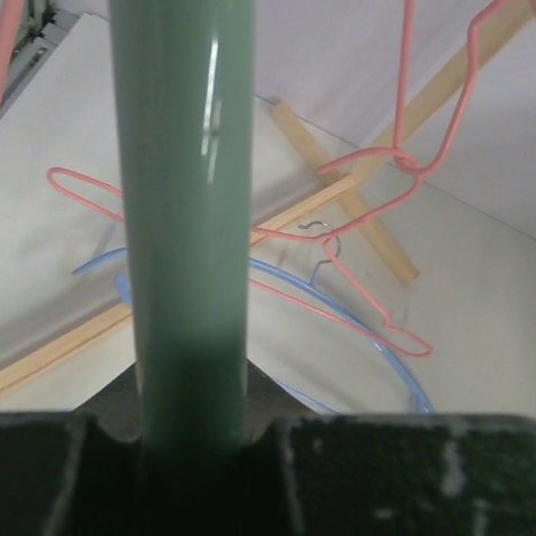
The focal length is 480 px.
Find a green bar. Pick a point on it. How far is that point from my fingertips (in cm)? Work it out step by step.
Where the fingertips would meet: pixel (194, 327), depth ≈ 14.9 cm
Green bar: pixel (182, 41), depth ≈ 4.9 cm
Forward = object depth - fingertip depth = 4.9 - 14.9 = -10.0 cm
Right of the fingertips ≈ 0.0 cm
Down from the fingertips ≈ -4.1 cm
Straight-line distance = √(forward² + right² + down²) = √((-10.0)² + 0.0² + (-4.1)²) = 10.8 cm
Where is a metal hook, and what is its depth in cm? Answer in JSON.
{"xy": [304, 226], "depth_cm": 56.2}
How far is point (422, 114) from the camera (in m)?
0.455
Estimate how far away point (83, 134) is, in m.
0.534
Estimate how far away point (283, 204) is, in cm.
56.6
